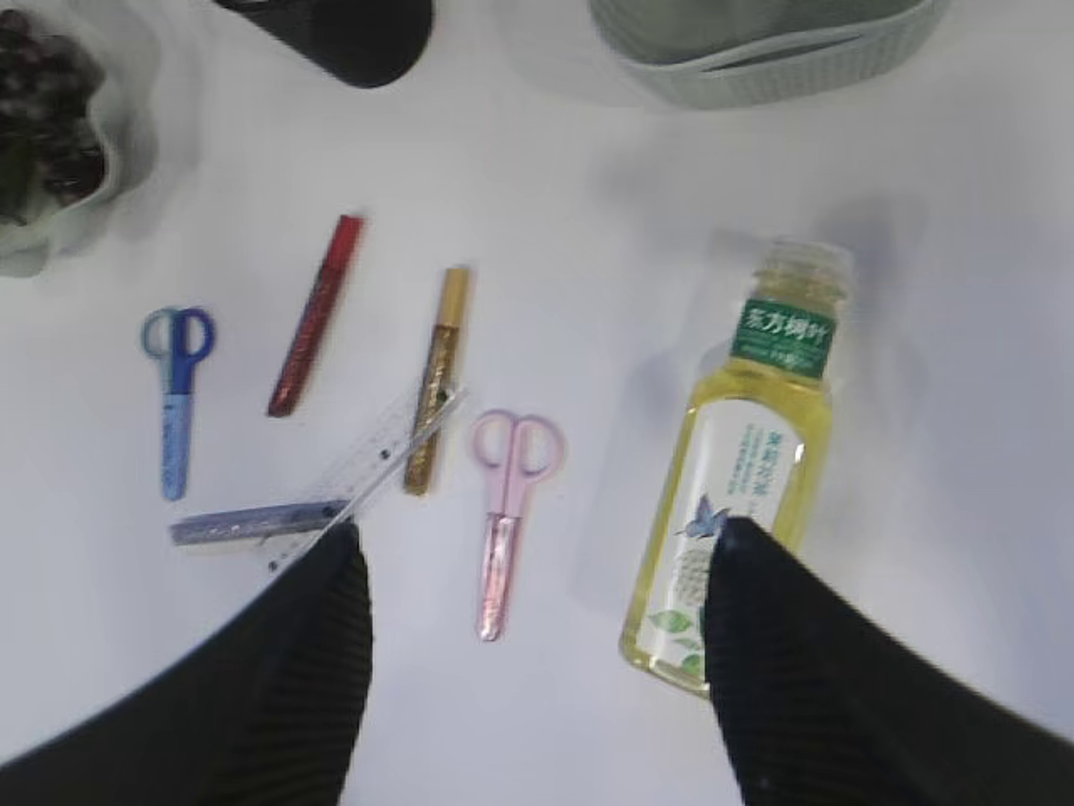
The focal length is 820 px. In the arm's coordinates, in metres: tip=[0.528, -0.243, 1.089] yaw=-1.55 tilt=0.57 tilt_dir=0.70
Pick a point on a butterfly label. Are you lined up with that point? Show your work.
Butterfly label: at (744, 452)
Where the gripper would land: (735, 435)
Error right in the picture ≈ 0.004 m
Error up in the picture ≈ -0.007 m
Picture right, in the arm's axes = (cos(yaw), sin(yaw)) = (cos(-1.55), sin(-1.55)) = (0.021, -1.000)
Picture up, in the arm's axes = (-sin(yaw), cos(yaw)) = (1.000, 0.021)
Move = error right * picture right + error up * picture up = 0.004 * (0.021, -1.000) + (-0.007) * (1.000, 0.021) = (-0.007, -0.004) m
New position = tip + move = (0.528, -0.243) + (-0.007, -0.004) = (0.521, -0.247) m
Length of the move = sqrt((-0.007)^2 + (-0.004)^2) = 0.008 m
Lined up (within 0.02 m)? 0.008 < 0.02, so yes
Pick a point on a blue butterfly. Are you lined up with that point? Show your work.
Blue butterfly: at (698, 528)
Where the gripper would land: (735, 435)
Error right in the picture ≈ -0.015 m
Error up in the picture ≈ -0.039 m
Picture right, in the arm's axes = (cos(yaw), sin(yaw)) = (cos(-1.55), sin(-1.55)) = (0.021, -1.000)
Picture up, in the arm's axes = (-sin(yaw), cos(yaw)) = (1.000, 0.021)
Move = error right * picture right + error up * picture up = -0.015 * (0.021, -1.000) + (-0.039) * (1.000, 0.021) = (-0.039, 0.014) m
New position = tip + move = (0.528, -0.243) + (-0.039, 0.014) = (0.489, -0.229) m
Length of the move = sqrt((-0.039)^2 + 0.014^2) = 0.041 m
Lined up (within 0.02 m)? 0.041 >= 0.02, so no
